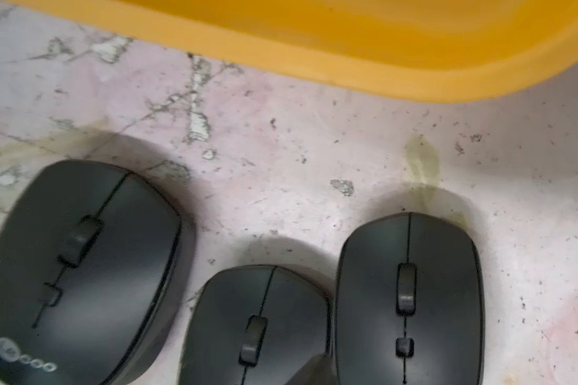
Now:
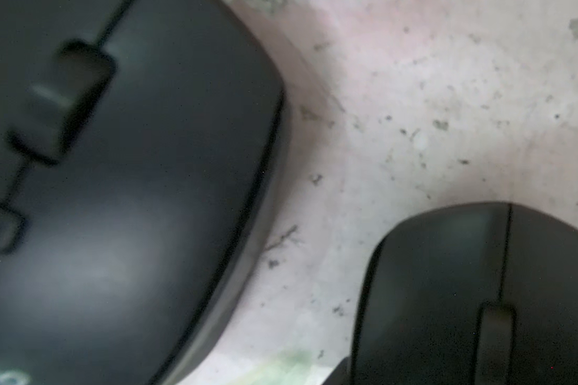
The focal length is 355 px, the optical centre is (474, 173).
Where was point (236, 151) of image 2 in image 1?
[155, 256]
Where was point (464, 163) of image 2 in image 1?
[289, 251]
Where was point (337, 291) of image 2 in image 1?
hidden
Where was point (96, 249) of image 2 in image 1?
[91, 303]
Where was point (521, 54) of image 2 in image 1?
[309, 196]
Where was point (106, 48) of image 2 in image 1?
[99, 217]
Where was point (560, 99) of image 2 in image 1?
[334, 217]
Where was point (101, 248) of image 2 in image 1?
[93, 302]
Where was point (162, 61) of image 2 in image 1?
[123, 220]
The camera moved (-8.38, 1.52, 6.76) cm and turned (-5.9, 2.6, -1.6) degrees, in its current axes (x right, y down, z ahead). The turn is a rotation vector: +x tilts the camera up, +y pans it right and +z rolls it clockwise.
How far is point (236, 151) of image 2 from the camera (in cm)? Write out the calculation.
Match in image 1: (155, 256)
Lens distortion: small
Corrected for the turn = (155, 256) rotated by (5.9, -2.6, 1.6) degrees = (129, 212)
Disparity in x = 129 − 236 = -107 px
Pixels from centre = 129 − 474 = -345 px
Depth = (focal length × move right − pixels from centre × move ahead) / disparity = (355 × (-8.38) − (-345) × 6.76) / (-107) = (-2974.9 − (-2332.2)) / (-107) = -642.7 / (-107) = 6.0 cm
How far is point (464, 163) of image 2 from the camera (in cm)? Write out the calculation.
Match in image 1: (289, 251)
Lens distortion: small
Corrected for the turn = (289, 251) rotated by (5.9, -2.6, 1.6) degrees = (270, 209)
Disparity in x = 270 − 464 = -194 px
Pixels from centre = 270 − 474 = -204 px
Depth = (focal length × move right − pixels from centre × move ahead) / disparity = (355 × (-8.38) − (-204) × 6.76) / (-194) = (-2974.9 − (-1379.04)) / (-194) = -1595.86 / (-194) = 8.2 cm
